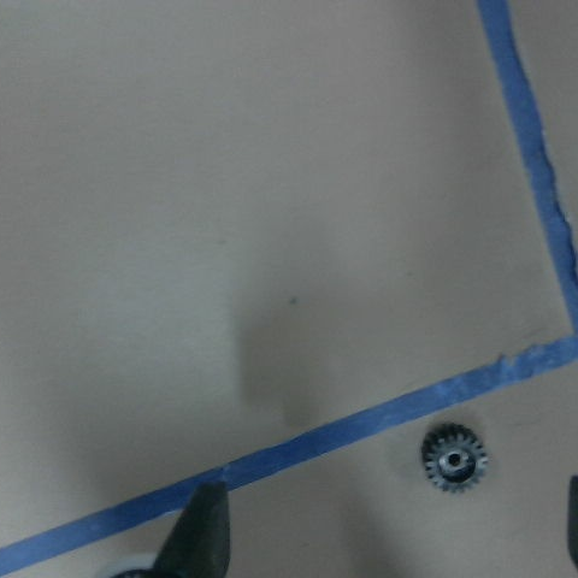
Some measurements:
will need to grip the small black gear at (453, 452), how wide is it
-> 22mm
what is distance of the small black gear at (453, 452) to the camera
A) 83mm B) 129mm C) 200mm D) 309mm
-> C
